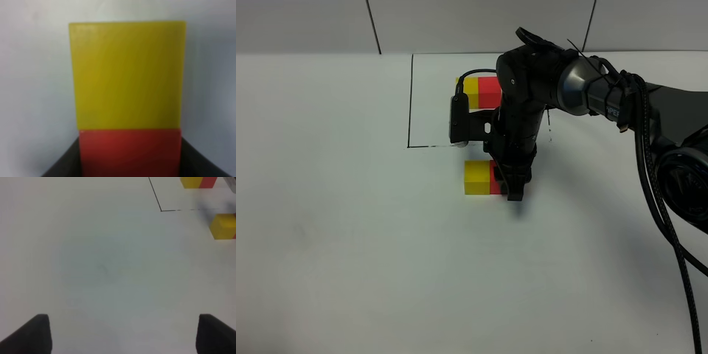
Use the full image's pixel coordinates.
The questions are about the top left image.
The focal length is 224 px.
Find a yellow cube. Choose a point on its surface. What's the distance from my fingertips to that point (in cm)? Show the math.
Where the fingertips would meet: at (123, 144), depth ≈ 12.0 cm
Yellow cube: at (127, 74), depth ≈ 9.6 cm
Ahead = object depth − fingertip depth = 9.6 − 12.0 = -2.4 cm
Right of the fingertips ≈ 0.1 cm
Down from the fingertips ≈ -3.6 cm
Total distance = √(ahead² + right² + down²) = √((-2.4)² + 0.1² + (-3.6)²) = 4.3 cm
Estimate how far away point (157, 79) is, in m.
0.097
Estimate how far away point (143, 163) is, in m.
0.107
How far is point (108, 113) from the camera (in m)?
0.101
